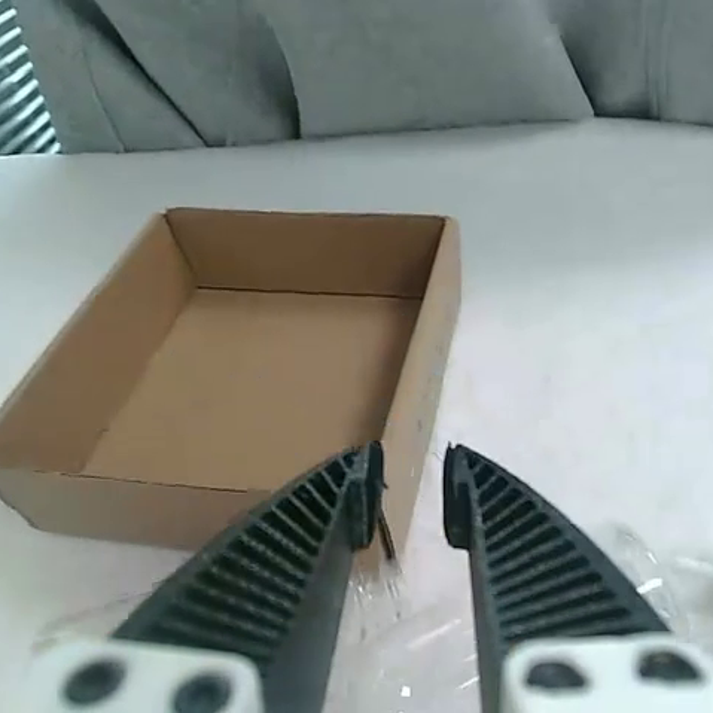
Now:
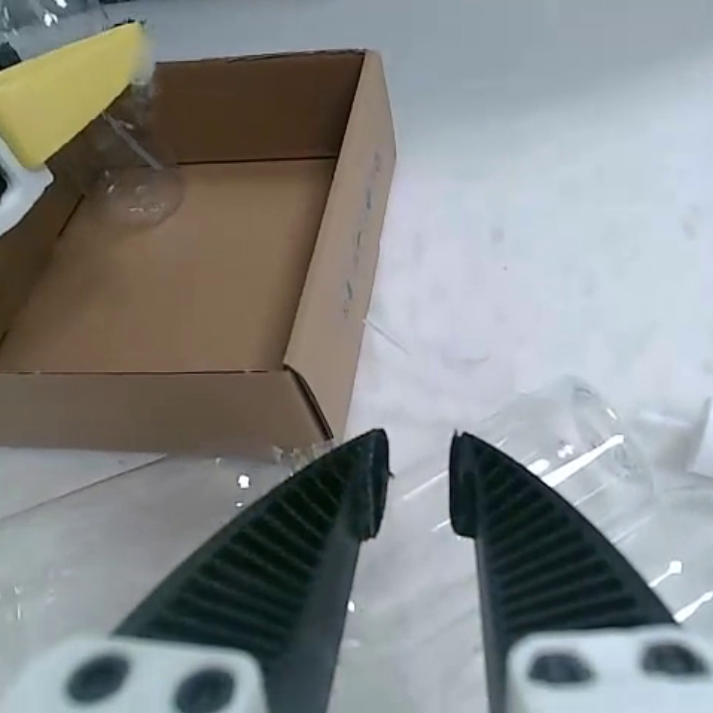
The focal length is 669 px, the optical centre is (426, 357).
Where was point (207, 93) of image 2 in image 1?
[303, 240]
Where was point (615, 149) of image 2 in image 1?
[656, 311]
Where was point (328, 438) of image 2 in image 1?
[389, 556]
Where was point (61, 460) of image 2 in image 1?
[148, 558]
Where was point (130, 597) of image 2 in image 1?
hidden
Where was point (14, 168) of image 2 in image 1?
moved
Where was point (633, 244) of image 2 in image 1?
[671, 399]
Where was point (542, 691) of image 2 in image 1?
on the gripper
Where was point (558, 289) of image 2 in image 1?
[603, 435]
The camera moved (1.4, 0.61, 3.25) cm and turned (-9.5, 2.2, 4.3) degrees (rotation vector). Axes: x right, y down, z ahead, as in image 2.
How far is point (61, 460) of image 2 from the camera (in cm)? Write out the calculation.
In image 1: (148, 558)
Lens distortion: small
Without the rotation = (148, 558) rotated by (9.5, -2.2, -4.3) degrees = (140, 465)
Shift in x = 140 - 61 = 79 px
Pixels from centre = 140 - 426 = -286 px
Depth = (focal length * move right - pixels from centre * move ahead) / shift = (669 * 1.4 - (-286) * 3.25) / 79 = (936.6 - (-929.5)) / 79 = 1866.1 / 79 = 23.6 cm
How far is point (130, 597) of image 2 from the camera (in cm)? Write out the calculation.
In image 1: hidden, so can't triangulate
Depth by eye: about 21.0 cm
